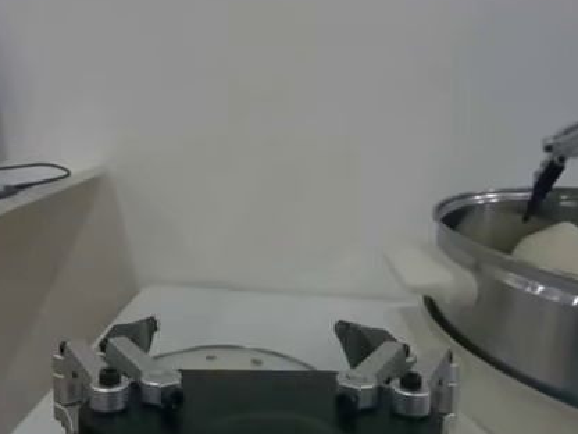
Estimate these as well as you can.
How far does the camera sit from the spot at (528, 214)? roughly 458 mm
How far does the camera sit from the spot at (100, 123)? roughly 702 mm
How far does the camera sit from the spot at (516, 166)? roughly 681 mm
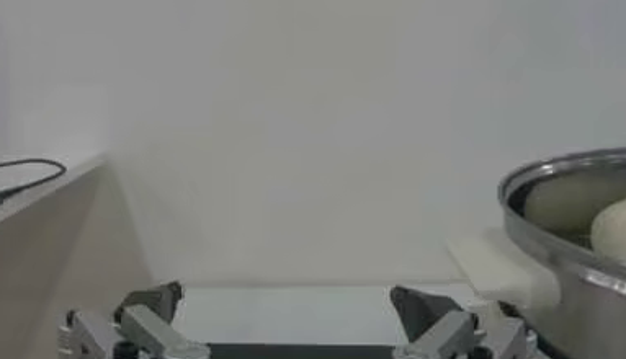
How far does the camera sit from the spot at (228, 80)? roughly 688 mm
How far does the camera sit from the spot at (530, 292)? roughly 307 mm
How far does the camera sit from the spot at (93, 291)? roughly 771 mm
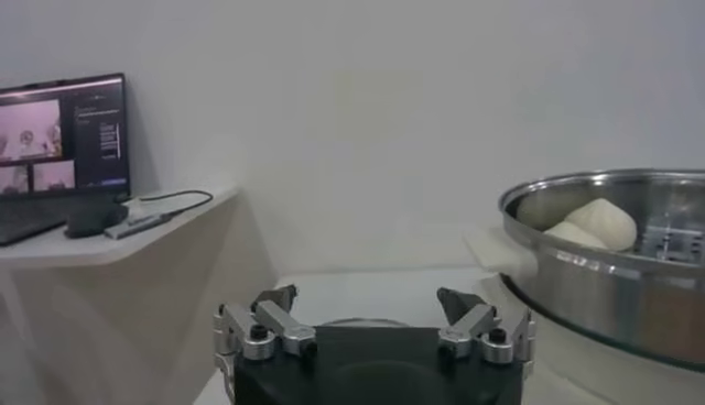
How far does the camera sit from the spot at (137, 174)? roughly 769 mm
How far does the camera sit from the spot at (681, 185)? roughly 409 mm
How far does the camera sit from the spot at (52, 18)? roughly 727 mm
